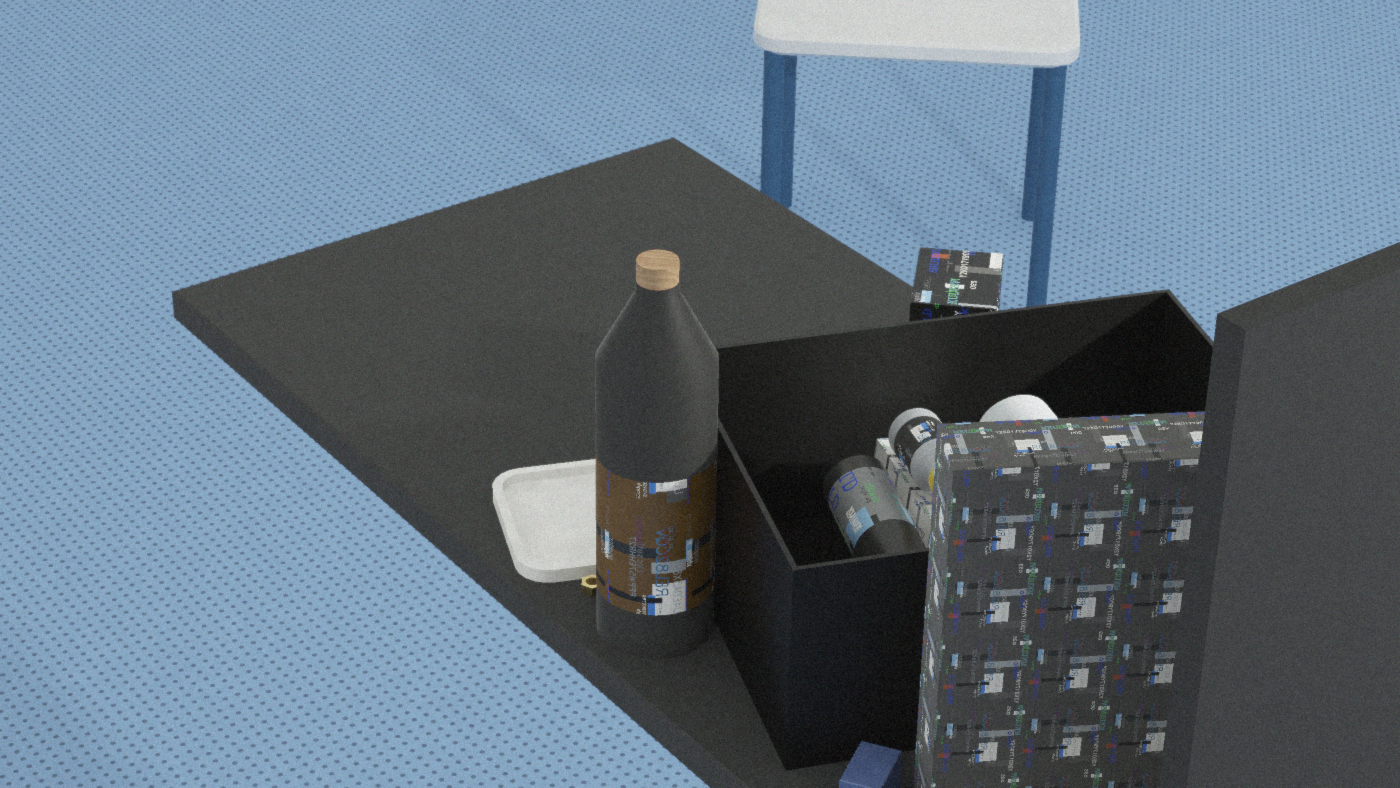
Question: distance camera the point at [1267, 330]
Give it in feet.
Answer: 4.7 feet.

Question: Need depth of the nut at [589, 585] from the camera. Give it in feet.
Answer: 7.2 feet.

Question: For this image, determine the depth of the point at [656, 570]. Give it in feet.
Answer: 6.8 feet.

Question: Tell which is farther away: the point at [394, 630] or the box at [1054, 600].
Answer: The point at [394, 630].

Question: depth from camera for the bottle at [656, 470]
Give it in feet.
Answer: 6.7 feet.

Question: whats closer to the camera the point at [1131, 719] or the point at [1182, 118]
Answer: The point at [1131, 719].

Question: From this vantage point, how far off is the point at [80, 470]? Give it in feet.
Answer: 12.4 feet.

